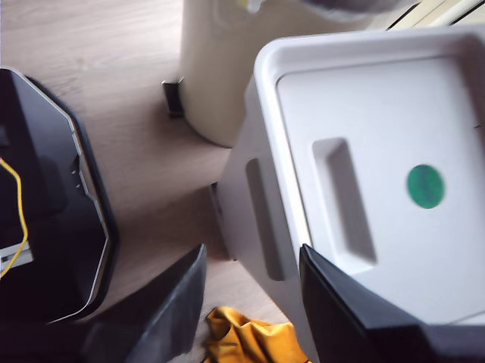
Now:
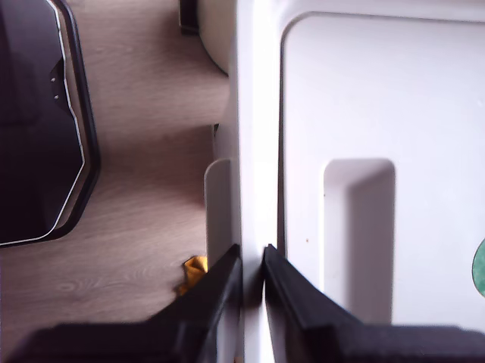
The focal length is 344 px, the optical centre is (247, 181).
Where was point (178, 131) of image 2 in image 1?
[180, 196]
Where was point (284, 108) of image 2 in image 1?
[285, 125]
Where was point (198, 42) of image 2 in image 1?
[184, 122]
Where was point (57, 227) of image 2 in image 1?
[90, 302]
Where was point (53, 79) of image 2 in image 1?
[73, 172]
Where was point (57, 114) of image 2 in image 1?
[79, 200]
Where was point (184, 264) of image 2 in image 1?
[207, 317]
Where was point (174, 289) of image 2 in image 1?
[202, 344]
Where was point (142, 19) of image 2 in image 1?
[136, 113]
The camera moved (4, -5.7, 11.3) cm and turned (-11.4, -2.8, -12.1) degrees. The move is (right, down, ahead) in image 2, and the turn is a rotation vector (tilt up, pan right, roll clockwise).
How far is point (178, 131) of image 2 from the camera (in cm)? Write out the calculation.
Same point in image 1: (180, 196)
Lens distortion: small
Without the rotation = (180, 196) rotated by (11.4, 2.8, 12.1) degrees = (202, 115)
Parallax in x = 202 - 178 = 24 px
Pixels from centre = 202 - 247 = -45 px
Depth = (focal length * move right - pixels from centre * move ahead) / parallax = (344 * 4 - (-45) * 11.3) / 24 = (1376 - (-508.5)) / 24 = 1884.5 / 24 = 78.5 cm
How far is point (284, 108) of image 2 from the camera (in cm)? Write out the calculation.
Same point in image 1: (285, 125)
Lens distortion: small
Without the rotation = (285, 125) rotated by (11.4, 2.8, 12.1) degrees = (324, 63)
Parallax in y = 63 - 108 = -45 px
Pixels from centre = 63 - 181 = -118 px
Depth = (focal length * move down - pixels from centre * move ahead) / parallax = (344 * (-5.7) - (-118) * 11.3) / (-45) = (-1960.8 - (-1333.4)) / (-45) = -627.4 / (-45) = 13.9 cm
